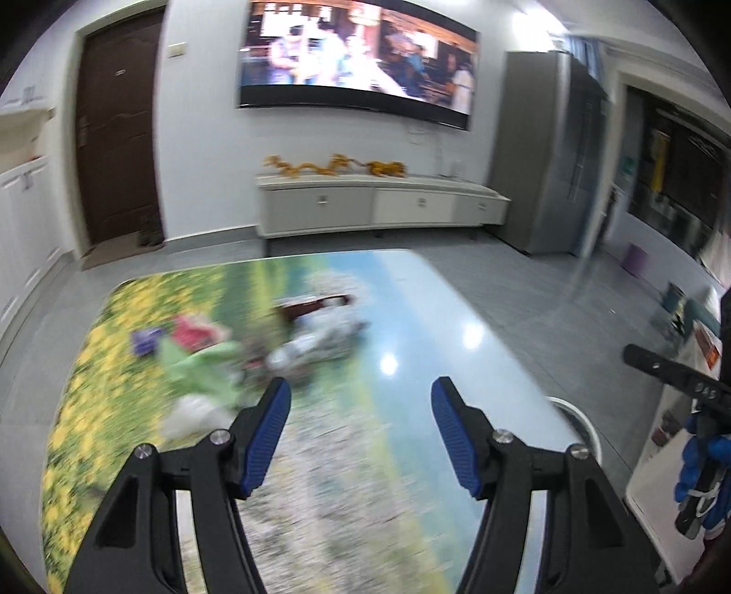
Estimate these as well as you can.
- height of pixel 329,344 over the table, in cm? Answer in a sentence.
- Its height is 2.6 cm.
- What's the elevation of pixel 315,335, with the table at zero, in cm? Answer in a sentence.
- Its height is 3.5 cm.
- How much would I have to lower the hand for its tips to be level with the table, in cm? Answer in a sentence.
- The tips are 12.2 cm up.
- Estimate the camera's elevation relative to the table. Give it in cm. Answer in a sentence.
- The camera is at 22.8 cm.
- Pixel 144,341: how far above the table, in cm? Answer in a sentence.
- It's 1.9 cm up.
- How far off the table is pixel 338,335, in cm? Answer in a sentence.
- Its height is 3.2 cm.
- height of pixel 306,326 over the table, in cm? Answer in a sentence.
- It's 3.5 cm up.
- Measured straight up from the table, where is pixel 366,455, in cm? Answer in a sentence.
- It's 0.0 cm up.
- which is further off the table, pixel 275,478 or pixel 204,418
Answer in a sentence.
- It's pixel 204,418.
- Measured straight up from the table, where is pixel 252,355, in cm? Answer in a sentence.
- It's 2.4 cm up.
